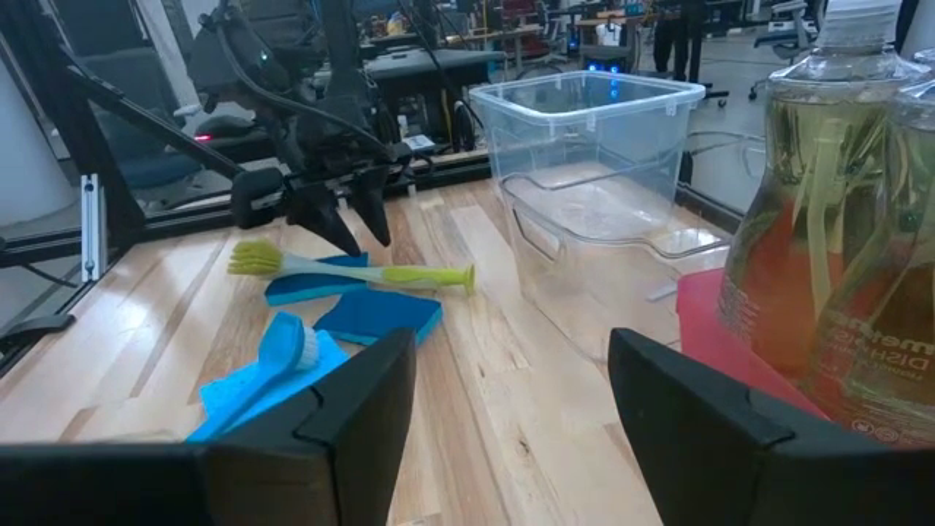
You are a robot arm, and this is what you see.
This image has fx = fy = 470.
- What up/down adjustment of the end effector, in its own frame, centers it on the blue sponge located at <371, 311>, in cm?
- Down: 13.7cm
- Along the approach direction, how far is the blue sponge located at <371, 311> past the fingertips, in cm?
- 29.4cm
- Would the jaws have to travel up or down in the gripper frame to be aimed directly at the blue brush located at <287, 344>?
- Down
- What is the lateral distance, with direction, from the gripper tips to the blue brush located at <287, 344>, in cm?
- Left: 14.9cm
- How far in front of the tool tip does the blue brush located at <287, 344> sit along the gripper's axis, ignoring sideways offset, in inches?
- 8.7in
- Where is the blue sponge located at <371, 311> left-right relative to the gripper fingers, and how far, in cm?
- Left: 9.9cm
